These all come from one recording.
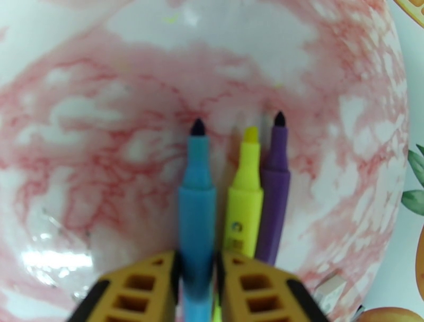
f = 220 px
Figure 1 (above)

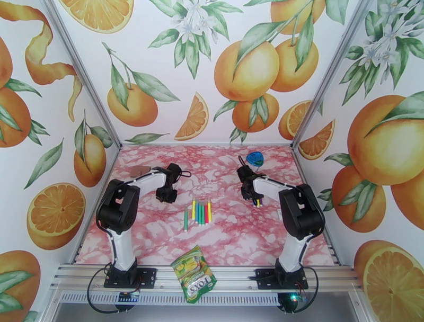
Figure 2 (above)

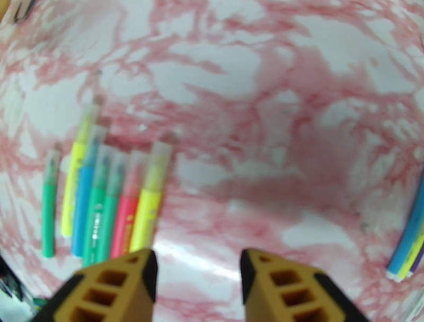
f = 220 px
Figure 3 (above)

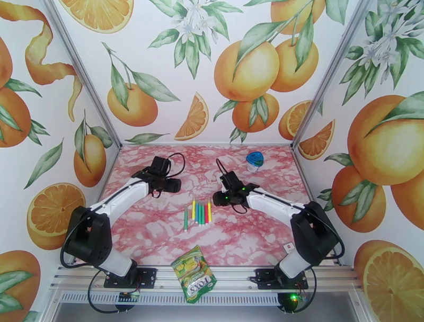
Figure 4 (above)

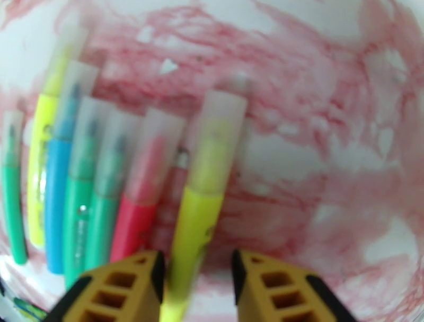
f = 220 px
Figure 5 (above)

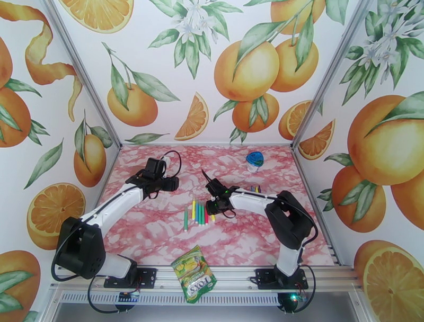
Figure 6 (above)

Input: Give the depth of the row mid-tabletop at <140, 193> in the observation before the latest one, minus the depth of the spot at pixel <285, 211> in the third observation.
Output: -6.2 centimetres
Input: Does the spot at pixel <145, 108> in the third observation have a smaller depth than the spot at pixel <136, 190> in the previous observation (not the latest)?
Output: no
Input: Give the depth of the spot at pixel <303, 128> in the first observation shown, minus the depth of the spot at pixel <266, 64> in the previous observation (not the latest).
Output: 2.9 centimetres
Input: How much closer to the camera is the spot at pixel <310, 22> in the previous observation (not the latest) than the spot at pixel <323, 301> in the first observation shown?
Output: 5.6 centimetres
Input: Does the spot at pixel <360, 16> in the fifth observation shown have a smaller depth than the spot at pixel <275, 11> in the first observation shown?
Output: yes
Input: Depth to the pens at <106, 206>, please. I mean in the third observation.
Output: roughly 16.1 centimetres
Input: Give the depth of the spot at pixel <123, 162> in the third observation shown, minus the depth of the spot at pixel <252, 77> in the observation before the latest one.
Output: 8.1 centimetres
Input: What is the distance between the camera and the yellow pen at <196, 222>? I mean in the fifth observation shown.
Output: roughly 7.8 centimetres
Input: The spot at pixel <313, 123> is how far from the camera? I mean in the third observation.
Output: roughly 14.1 centimetres
